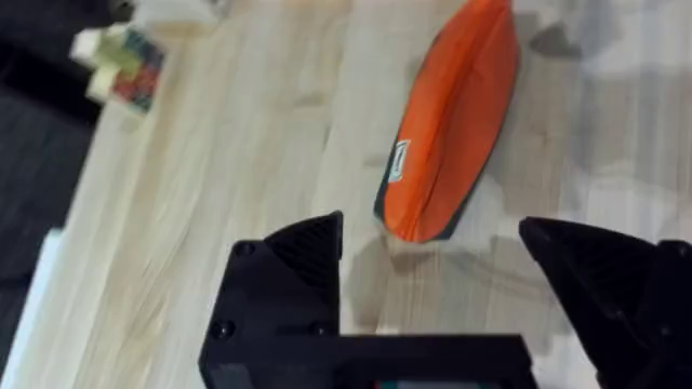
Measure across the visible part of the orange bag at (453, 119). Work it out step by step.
Physical span ≈ 8.1 cm
Endpoints: (409, 104), (497, 134)
Span in pixels = √((497 - 409)² + (134 - 104)²) = 93 px
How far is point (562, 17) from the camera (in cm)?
38.7
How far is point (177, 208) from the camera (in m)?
0.45
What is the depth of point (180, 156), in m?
0.47
